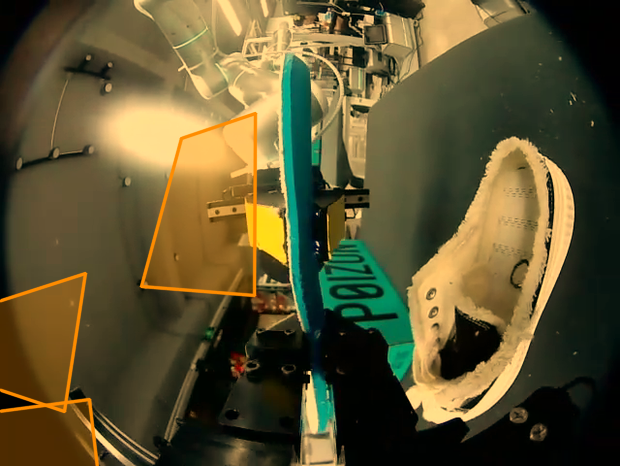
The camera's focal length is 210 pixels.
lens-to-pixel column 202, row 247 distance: 390.9 cm.
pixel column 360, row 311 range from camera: 30.8 cm.
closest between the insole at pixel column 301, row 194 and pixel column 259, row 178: The insole at pixel column 301, row 194.
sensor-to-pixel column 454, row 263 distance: 12.0 cm.
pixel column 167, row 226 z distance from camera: 268.1 cm.
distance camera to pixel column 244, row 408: 4.7 cm.
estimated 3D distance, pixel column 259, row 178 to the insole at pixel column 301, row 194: 11.6 cm.
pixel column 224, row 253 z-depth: 481.9 cm.
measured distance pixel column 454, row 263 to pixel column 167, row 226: 358.1 cm.
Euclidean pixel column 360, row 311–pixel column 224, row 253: 511.4 cm.
